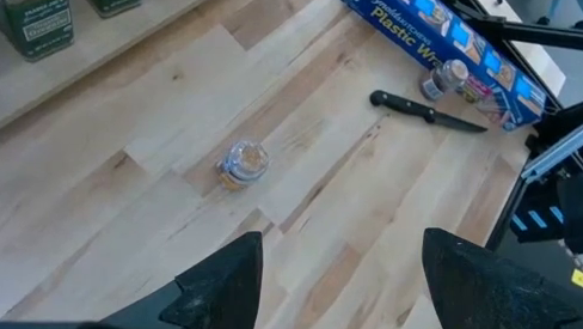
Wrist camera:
Taking depth into account, the long blue plastic-wrap box at (445, 26) and the black-handled knife at (427, 110) are 5 inches apart.
The surface at (214, 245) has a depth from the camera of 15 inches.
In the comparison between the surface at (281, 208) and the black-handled knife at (427, 110), the closer to the camera is the surface at (281, 208).
